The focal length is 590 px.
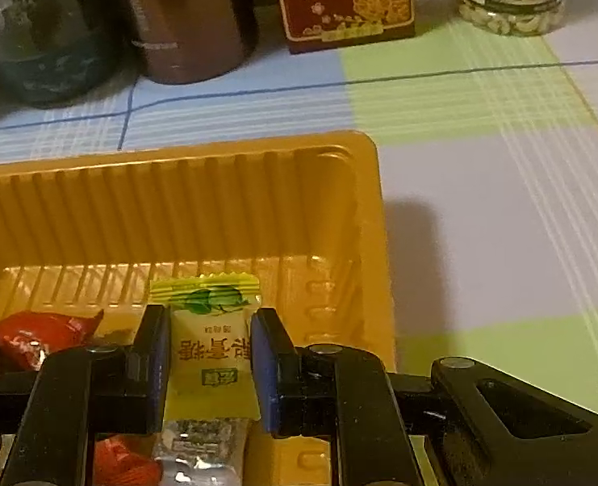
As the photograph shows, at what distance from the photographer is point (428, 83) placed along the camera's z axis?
1.409 feet

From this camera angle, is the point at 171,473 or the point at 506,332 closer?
the point at 171,473

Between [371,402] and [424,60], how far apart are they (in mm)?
411

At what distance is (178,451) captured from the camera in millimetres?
247

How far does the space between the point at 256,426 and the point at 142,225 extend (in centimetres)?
13.3

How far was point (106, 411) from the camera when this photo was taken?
89 millimetres

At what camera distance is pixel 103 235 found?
0.340m

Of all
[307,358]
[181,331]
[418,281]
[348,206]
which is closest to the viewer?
[307,358]

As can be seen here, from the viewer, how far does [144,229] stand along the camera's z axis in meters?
0.335

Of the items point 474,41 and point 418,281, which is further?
point 474,41

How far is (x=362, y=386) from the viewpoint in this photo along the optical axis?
88 millimetres

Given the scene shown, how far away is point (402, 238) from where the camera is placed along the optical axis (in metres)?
0.341

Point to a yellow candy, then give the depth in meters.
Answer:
(210, 338), 0.138 meters

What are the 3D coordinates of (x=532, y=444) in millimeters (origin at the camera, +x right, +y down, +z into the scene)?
(30, 26, 70)

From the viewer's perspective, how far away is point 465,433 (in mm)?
78

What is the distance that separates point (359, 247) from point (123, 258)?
15.7 cm

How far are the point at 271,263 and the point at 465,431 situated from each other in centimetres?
26.4

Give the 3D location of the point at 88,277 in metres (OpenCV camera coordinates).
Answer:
(-0.125, 0.022, 0.347)
